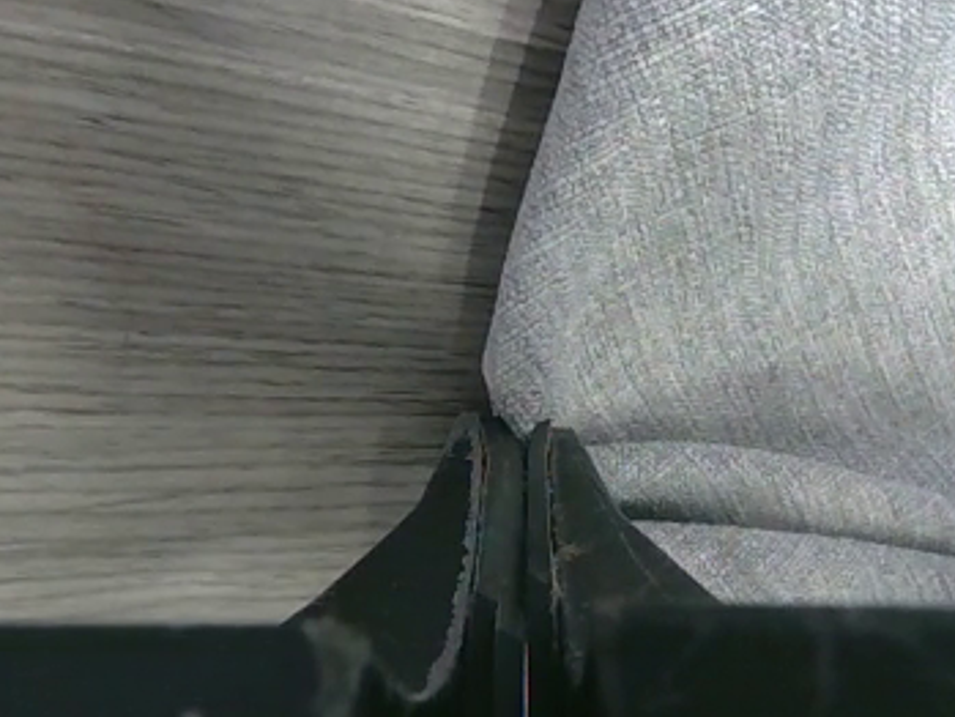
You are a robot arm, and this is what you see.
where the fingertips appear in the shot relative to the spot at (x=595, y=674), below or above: Above.
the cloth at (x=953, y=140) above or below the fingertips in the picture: Above.
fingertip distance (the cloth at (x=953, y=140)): 9.0 centimeters.
